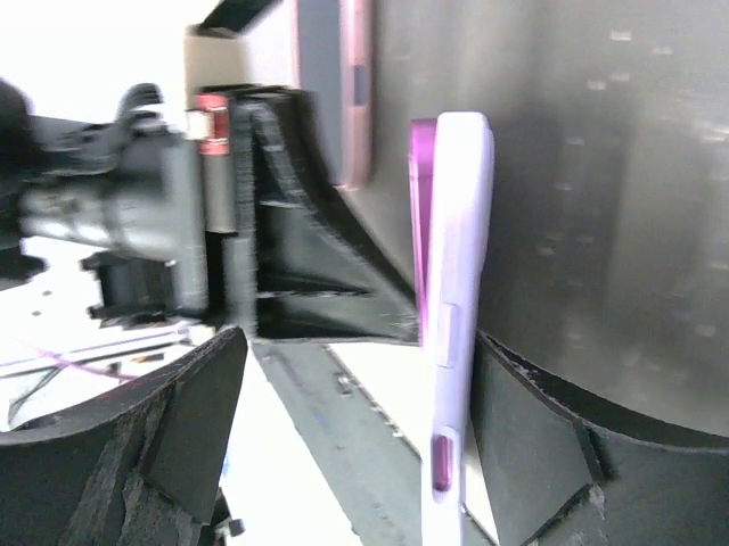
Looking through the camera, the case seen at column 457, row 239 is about 111 mm away.
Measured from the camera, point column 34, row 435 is 65 mm away.
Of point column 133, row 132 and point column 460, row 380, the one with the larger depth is point column 133, row 132.
